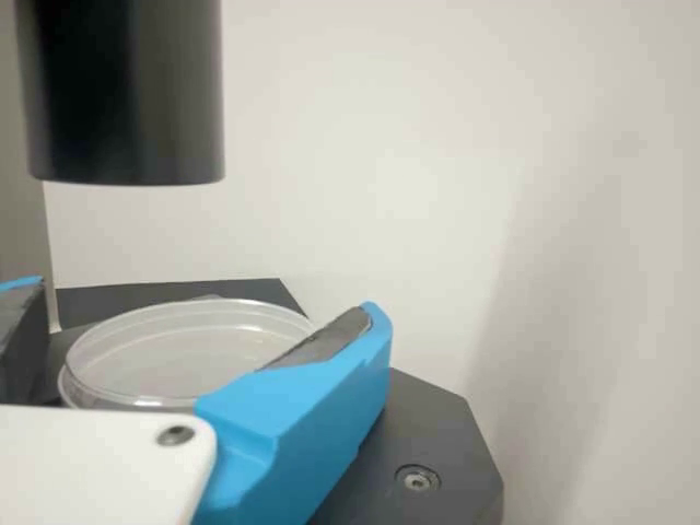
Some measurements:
the spot at pixel (570, 33) distance from viewpoint (cm): 27
the spot at pixel (481, 168) distance from viewpoint (cm): 33
the spot at pixel (529, 144) z-depth (cm): 30
which nearer the spot at pixel (518, 89) or the spot at pixel (636, 18): spot at pixel (636, 18)
the spot at pixel (582, 291) depth value (cm): 28
